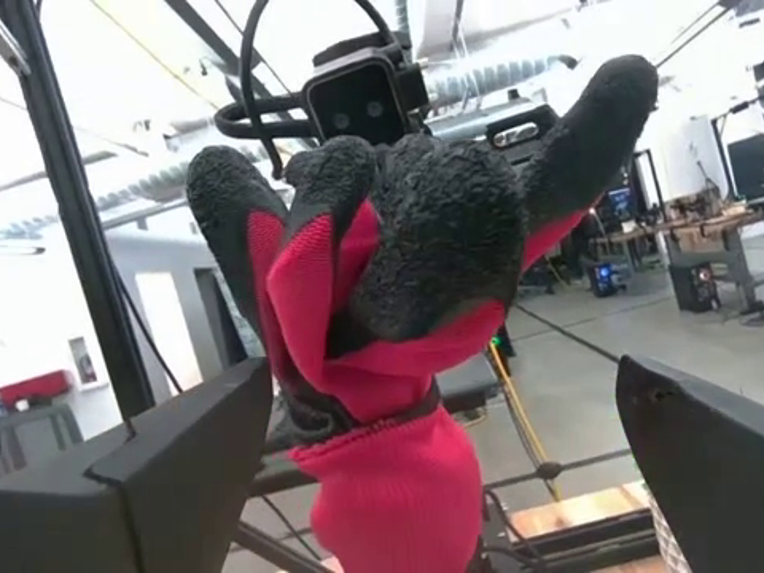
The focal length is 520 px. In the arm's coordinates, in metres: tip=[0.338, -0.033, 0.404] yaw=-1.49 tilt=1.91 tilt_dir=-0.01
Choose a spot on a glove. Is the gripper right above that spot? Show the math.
Glove: pixel (403, 287)
Going straight down, the gripper lands at: (448, 377)
Offset right in the image ≈ -0.005 m
Offset up in the image ≈ 0.003 m
Image right, in the arm's axes = (cos(yaw), sin(yaw)) = (cos(-1.49), sin(-1.49)) = (0.081, -0.997)
Image up, in the arm's axes = (-sin(yaw), cos(yaw)) = (0.997, 0.081)
Move = offset right · image right + offset up · image up = -0.005 · (0.081, -0.997) + 0.003 · (0.997, 0.081) = (0.003, 0.005) m
Goal = tip + move = (0.338, -0.033) + (0.003, 0.005) = (0.341, -0.028) m
Length of the move = √(0.003² + 0.005²) = 0.006 m
Lined up (within 0.02 m)? 0.006 < 0.02, so yes
